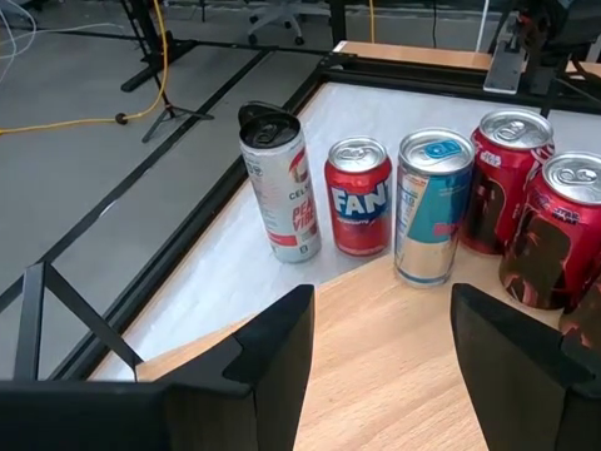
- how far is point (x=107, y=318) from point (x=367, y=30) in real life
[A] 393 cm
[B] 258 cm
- B
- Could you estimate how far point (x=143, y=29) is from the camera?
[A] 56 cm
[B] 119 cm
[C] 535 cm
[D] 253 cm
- D
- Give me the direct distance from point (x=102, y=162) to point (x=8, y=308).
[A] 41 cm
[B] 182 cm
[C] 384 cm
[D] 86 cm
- D
